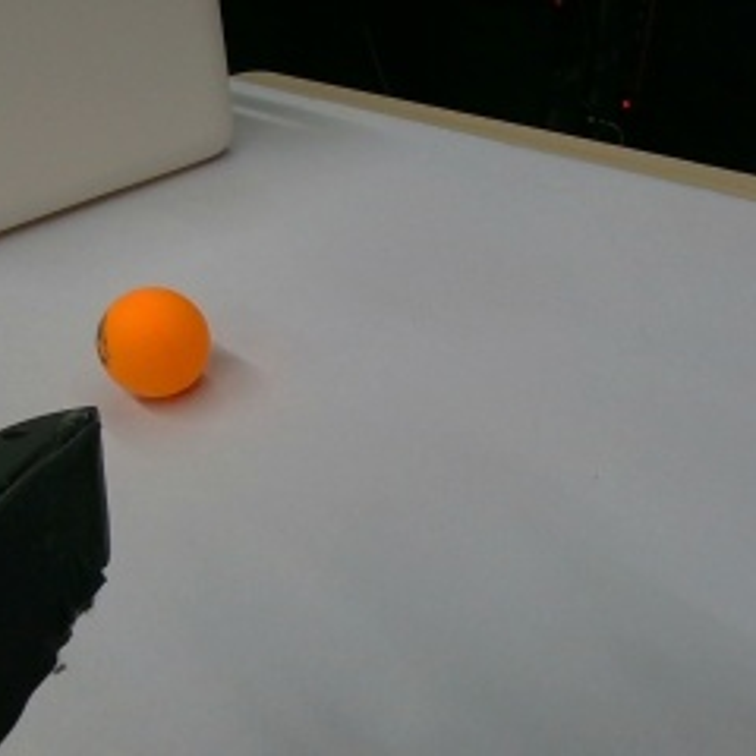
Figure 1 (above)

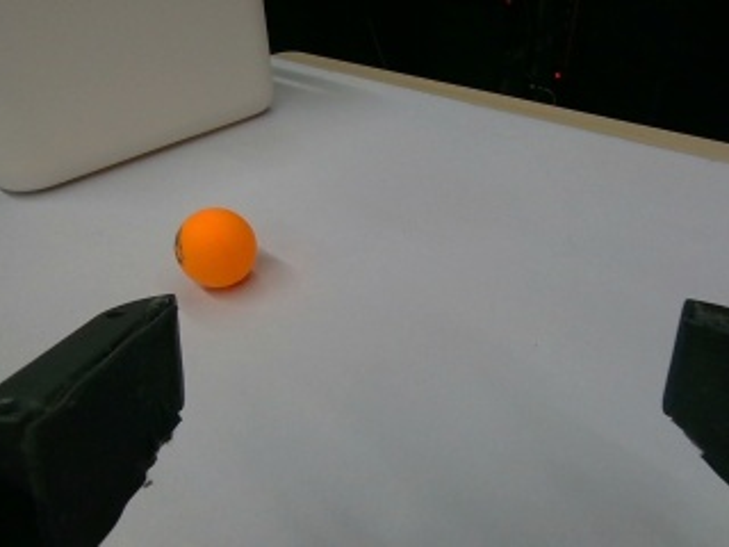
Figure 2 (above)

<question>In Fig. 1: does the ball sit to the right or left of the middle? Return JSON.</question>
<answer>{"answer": "left"}</answer>
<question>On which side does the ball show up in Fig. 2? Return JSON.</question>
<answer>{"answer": "left"}</answer>
